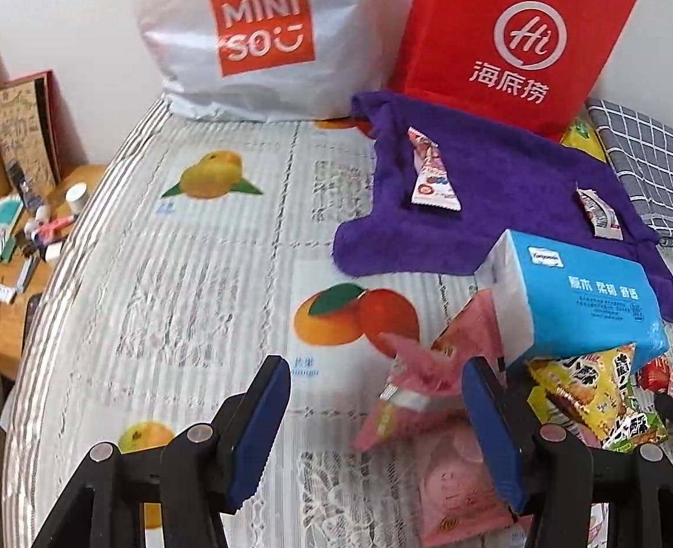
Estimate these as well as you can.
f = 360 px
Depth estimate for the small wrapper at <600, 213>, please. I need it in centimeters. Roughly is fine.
32 centimeters

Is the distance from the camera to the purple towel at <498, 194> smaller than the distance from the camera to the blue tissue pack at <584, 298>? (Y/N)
N

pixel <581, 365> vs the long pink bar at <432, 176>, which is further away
the long pink bar at <432, 176>

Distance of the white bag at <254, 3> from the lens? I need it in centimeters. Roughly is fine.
24 centimeters

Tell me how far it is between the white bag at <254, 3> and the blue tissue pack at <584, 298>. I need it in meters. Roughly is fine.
0.35 meters

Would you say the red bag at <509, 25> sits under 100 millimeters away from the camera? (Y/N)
N

